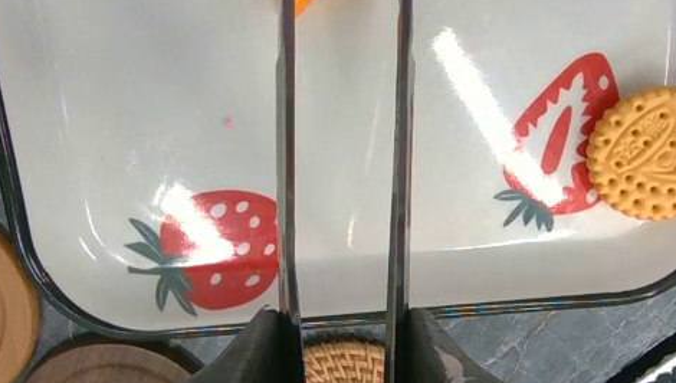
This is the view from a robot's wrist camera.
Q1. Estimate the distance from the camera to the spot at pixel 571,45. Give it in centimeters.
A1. Around 22.9 cm

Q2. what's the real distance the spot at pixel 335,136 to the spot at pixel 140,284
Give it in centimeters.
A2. Around 9.4 cm

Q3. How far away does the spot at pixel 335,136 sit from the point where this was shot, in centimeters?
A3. Around 23.4 cm

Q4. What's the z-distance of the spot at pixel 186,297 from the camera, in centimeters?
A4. Around 23.7 cm

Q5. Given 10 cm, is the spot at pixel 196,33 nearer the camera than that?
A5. No

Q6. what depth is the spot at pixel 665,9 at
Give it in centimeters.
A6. Around 22.7 cm

